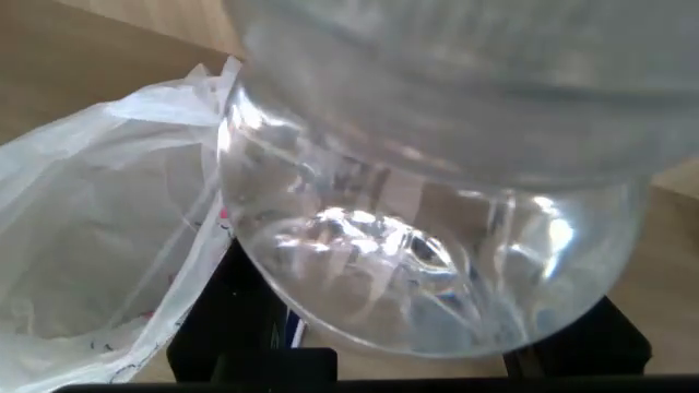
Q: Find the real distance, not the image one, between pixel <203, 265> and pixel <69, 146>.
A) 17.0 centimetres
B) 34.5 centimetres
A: A
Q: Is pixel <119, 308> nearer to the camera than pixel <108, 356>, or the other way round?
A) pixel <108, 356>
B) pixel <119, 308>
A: A
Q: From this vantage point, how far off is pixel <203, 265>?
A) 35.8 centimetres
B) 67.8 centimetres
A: A
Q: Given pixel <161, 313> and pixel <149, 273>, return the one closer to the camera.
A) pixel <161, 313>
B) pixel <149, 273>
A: A
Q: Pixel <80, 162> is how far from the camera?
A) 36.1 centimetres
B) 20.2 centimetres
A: A
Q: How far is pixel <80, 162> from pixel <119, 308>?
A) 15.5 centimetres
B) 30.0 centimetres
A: A
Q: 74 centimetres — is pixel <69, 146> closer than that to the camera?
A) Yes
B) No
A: A
